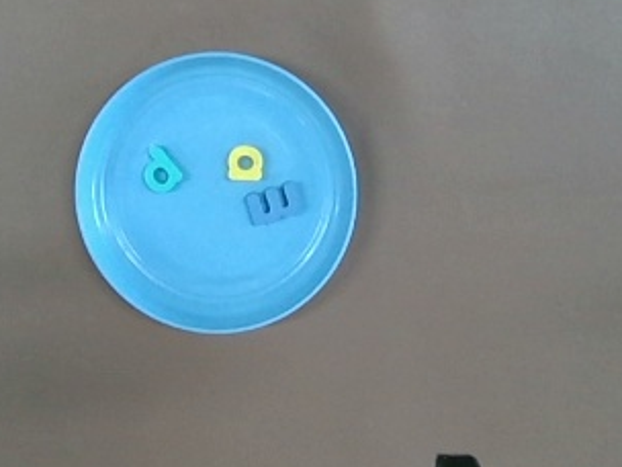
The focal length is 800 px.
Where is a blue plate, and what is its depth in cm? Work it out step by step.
Location: (217, 244)
Endpoints: (76, 193), (357, 193)
Size in pixels = 357 - 76 = 281 px
Actual size ≈ 19.7 cm
Distance = focal length × actual size / size in pixels = 800 × 19.7 / 281 = 56.1 cm
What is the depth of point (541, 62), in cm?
55.9
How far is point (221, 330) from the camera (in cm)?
56.7
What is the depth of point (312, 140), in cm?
56.5
